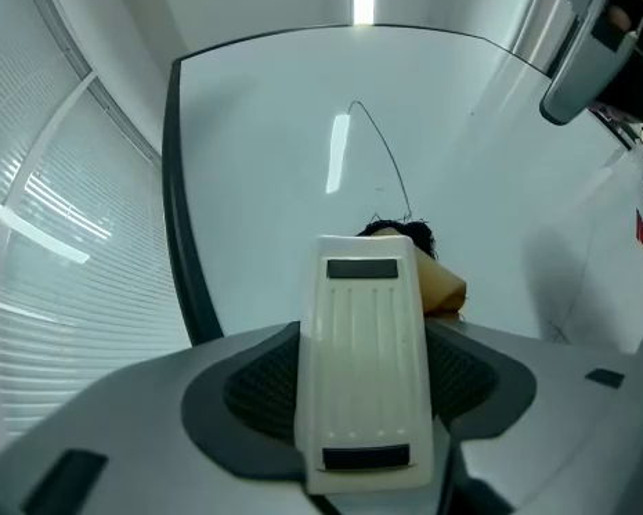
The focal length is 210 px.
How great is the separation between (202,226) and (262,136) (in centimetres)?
10.2

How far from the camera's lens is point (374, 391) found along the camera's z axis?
7.3 centimetres

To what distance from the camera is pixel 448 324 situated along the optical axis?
7.7 cm

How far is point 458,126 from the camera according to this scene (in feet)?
0.581

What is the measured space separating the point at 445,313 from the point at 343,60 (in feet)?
1.250

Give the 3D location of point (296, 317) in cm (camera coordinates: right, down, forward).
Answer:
(-1.5, 3.5, 12.1)

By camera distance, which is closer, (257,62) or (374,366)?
(374,366)

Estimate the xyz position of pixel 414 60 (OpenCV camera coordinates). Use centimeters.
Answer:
(16.0, -36.0, 25.5)

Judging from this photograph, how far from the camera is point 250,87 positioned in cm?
21.8

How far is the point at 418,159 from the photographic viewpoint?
15.9 centimetres

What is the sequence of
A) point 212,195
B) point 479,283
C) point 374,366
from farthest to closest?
point 212,195 → point 479,283 → point 374,366

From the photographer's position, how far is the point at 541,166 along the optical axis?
15.4 cm

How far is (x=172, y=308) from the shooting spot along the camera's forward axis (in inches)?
4.95

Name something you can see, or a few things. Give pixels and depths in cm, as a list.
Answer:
- eraser [367,357]: 7.8 cm

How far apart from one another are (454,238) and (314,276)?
10.7 centimetres

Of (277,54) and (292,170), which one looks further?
(277,54)

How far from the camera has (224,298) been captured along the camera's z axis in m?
0.127

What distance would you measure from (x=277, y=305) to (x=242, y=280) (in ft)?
0.090
